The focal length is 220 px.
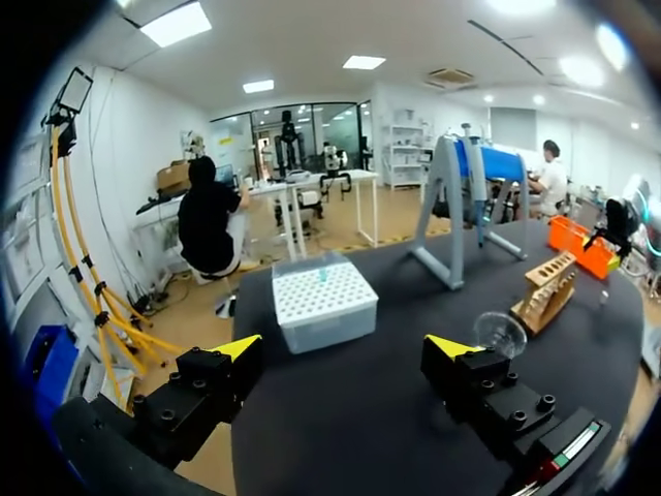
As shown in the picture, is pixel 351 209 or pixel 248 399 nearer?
pixel 248 399

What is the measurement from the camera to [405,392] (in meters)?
0.219

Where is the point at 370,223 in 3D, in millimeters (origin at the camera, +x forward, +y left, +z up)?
(2841, -374, 460)

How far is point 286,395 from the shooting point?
0.224m

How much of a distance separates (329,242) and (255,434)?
226.0 centimetres

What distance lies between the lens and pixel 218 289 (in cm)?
172.7

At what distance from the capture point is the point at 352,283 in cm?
31.1

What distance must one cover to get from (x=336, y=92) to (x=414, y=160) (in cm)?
274.6

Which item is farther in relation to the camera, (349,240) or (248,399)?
(349,240)

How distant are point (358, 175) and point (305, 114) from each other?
425.0cm

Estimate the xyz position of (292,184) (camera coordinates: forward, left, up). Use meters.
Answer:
(1.640, 0.387, 0.589)

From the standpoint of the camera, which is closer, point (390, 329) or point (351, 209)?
point (390, 329)

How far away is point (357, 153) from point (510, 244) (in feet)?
19.052

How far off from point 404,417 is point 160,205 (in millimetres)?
2066

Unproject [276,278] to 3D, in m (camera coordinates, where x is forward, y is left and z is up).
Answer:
(0.328, 0.101, -0.030)

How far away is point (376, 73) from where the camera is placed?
3202 mm

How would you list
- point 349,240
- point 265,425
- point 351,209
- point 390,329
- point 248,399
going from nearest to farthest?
point 265,425 < point 248,399 < point 390,329 < point 349,240 < point 351,209

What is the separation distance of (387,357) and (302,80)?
508.7cm

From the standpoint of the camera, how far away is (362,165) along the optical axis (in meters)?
5.677

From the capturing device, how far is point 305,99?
4.463 meters

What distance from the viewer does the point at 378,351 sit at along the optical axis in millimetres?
277

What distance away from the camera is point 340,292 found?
0.961 ft

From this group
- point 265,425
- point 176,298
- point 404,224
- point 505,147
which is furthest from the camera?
point 505,147
